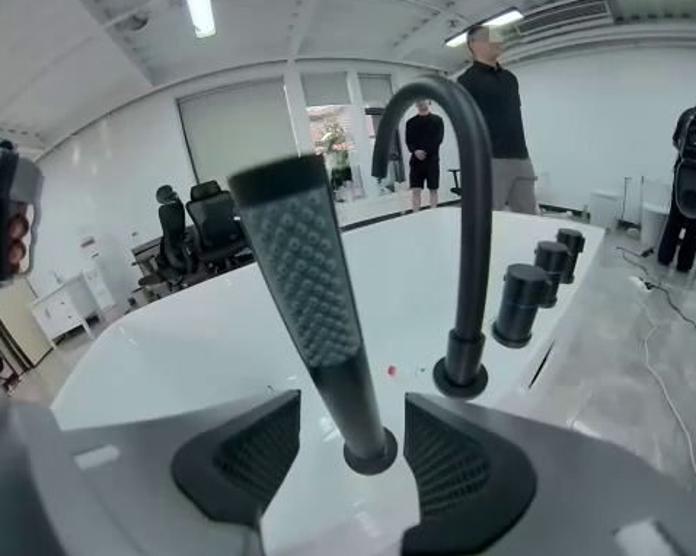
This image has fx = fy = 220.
**Question:** how far away is the surface at (185,316) from the surface at (175,213)
**Answer:** 1.77 metres

**Question:** Pick the farther one: the surface at (408,240) or the surface at (175,213).
**Answer:** the surface at (175,213)

**Question:** Give the depth of the surface at (529,249) relative to the camera.
**Answer:** 0.44 metres

**Question:** Estimate how far from the lens the surface at (392,210) is.
**Answer:** 3.78 metres

**Question:** Which sits further from the lens, the surface at (185,316) or the surface at (206,166)?
**Answer:** the surface at (206,166)

**Question:** I need the actual distance from the surface at (408,240) to the surface at (529,249), not the on-screen one.
**Answer:** 0.36 metres

**Question:** depth of the surface at (374,208)
**Answer:** 3.65 metres

**Question:** I need the actual distance from the surface at (374,208) to the surface at (206,166), not the on-screen one.
**Answer:** 2.68 metres

